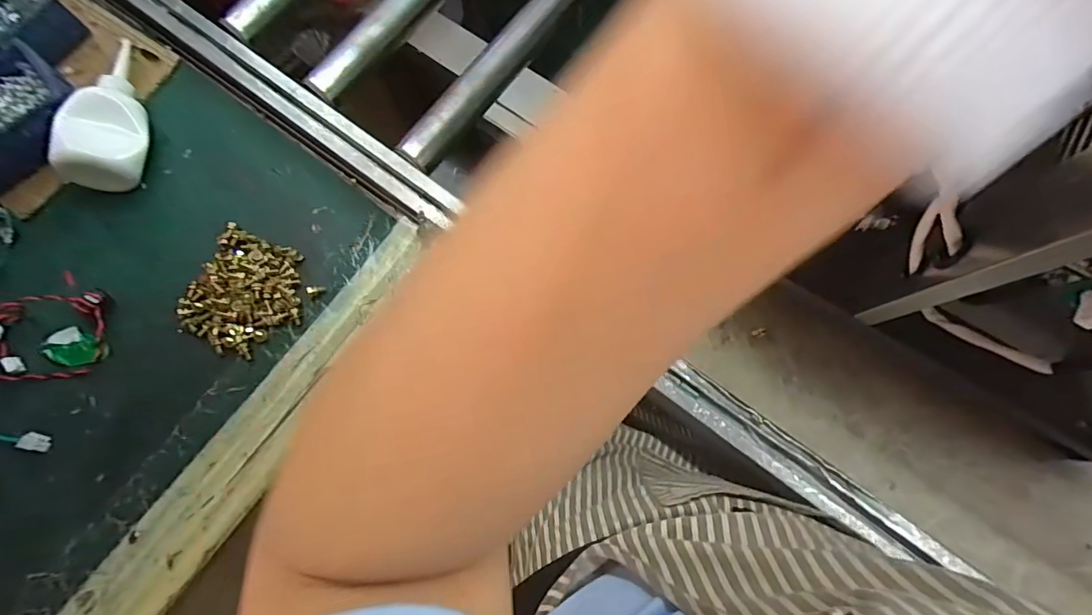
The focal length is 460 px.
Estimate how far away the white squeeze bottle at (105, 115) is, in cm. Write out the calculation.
Edge pixels: (123, 38), (97, 190)
Actual size ≈ 16.5 cm
Apparent size = √((123 - 97)² + (190 - 38)²) = 154 px
Distance = focal length × actual size / apparent size = 460 × 16.5 / 154 = 49.3 cm
